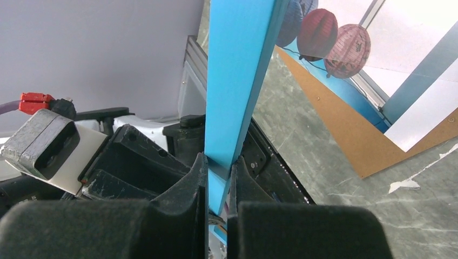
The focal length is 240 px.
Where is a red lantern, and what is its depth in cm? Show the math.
Pixel: (347, 58)
Edges: (333, 47), (366, 61)
Size in the image = √((366 - 333)² + (61 - 47)²) = 36 px
Actual size ≈ 4.2 cm
Distance from the camera = focal length · actual size / size in the image = 240 · 4.2 / 36 = 28.0 cm
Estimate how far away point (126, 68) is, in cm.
58.9
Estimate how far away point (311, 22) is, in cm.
29.8
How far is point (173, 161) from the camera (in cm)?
23.6
